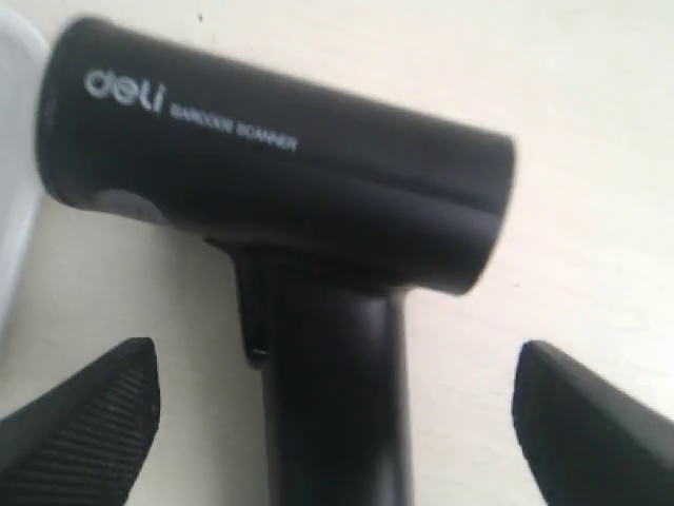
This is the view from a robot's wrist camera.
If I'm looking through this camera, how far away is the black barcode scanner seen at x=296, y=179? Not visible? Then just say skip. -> 106 millimeters or so.
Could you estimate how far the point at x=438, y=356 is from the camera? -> Somewhere near 159 millimeters.
